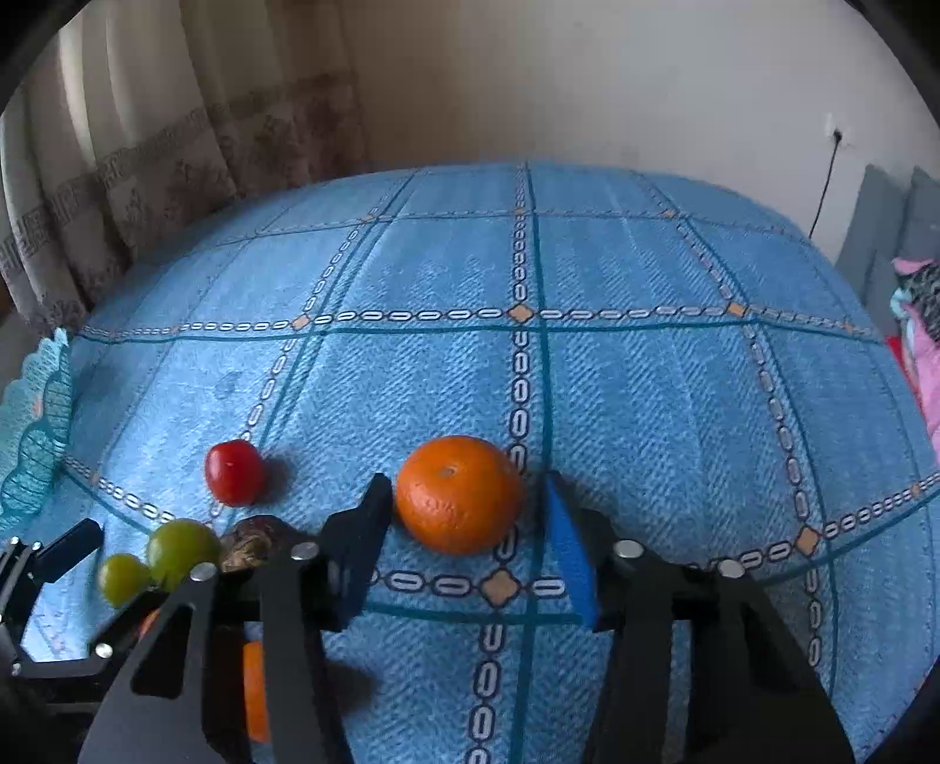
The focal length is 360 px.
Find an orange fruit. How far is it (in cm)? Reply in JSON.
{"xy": [458, 489], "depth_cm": 10.0}
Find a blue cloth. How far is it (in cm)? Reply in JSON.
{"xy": [651, 338], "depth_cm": 16.2}
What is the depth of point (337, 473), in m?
0.137
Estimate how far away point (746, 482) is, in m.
0.110
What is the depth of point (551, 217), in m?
0.250
